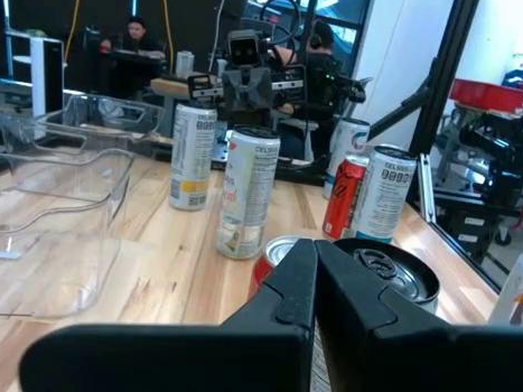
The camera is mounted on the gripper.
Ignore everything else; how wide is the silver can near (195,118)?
5cm or so.

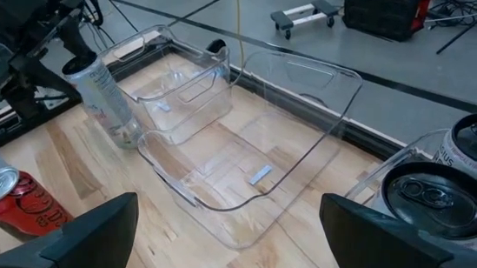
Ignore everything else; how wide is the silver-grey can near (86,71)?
6cm or so.

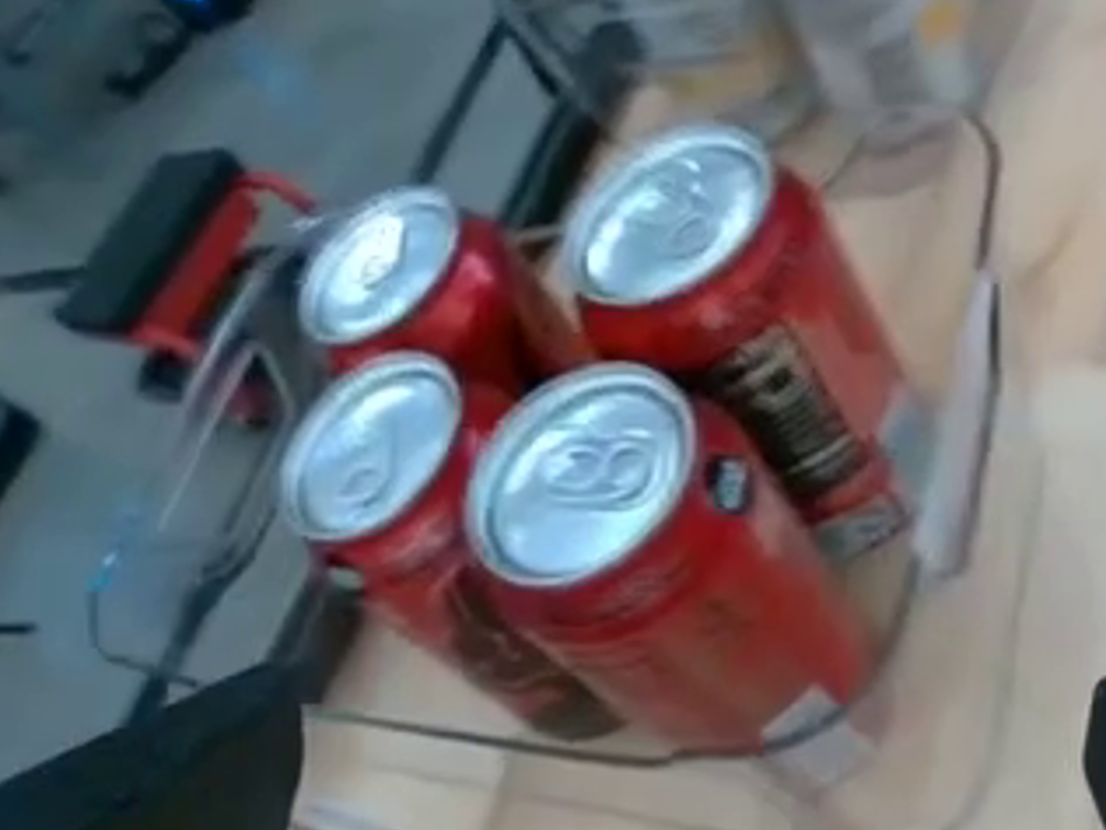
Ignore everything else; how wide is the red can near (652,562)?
6cm or so.

